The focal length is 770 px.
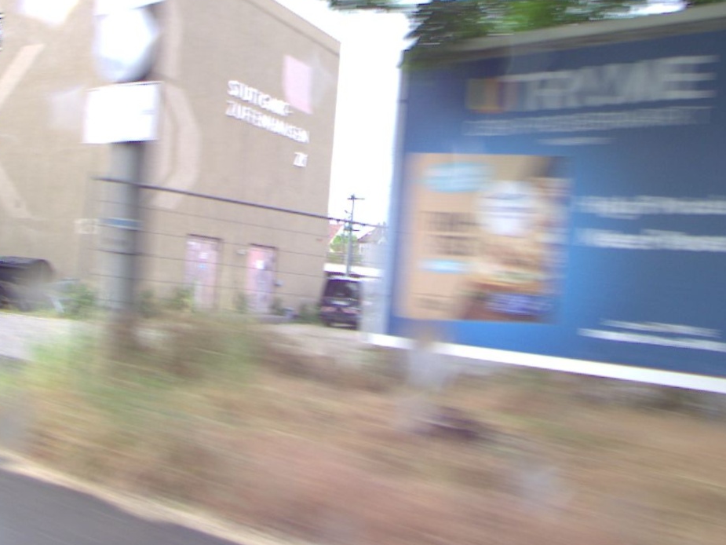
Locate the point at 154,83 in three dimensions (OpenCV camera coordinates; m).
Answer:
(-1.76, -1.53, 6.40)

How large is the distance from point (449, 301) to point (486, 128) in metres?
1.54

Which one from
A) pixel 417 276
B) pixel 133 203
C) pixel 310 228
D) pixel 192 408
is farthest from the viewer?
pixel 310 228

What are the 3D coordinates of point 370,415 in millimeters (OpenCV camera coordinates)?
(51, 1051, 5957)

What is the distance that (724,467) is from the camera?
16.1 ft

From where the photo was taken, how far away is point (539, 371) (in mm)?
6950

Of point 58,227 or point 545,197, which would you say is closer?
point 545,197

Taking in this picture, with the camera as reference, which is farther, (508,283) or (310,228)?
(310,228)

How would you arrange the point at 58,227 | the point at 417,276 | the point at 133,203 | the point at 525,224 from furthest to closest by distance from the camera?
the point at 58,227, the point at 417,276, the point at 525,224, the point at 133,203

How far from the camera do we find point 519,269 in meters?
6.98

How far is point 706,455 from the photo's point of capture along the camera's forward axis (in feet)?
17.2

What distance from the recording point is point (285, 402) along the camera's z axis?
5.94 metres

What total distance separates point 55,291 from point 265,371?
54.0 ft

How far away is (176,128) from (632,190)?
18174mm

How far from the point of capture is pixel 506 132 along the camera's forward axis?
714 centimetres

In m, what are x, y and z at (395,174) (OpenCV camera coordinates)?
(0.31, -0.92, 7.71)

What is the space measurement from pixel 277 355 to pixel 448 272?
5.78 feet

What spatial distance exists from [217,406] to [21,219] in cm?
1911

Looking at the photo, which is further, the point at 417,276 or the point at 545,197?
the point at 417,276

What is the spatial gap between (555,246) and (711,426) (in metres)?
1.81

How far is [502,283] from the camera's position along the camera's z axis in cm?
706

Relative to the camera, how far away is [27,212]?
21.7 m

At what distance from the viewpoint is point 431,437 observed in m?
5.54
